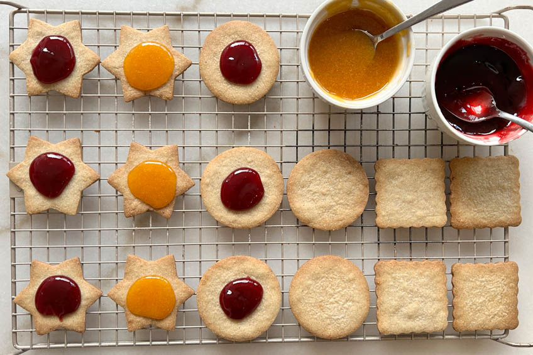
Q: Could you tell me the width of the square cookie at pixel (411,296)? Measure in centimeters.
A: 5.9cm
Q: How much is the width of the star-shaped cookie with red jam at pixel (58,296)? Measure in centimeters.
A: 7.0cm
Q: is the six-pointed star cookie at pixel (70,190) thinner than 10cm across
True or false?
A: True
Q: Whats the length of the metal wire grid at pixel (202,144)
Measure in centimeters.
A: 40.9cm
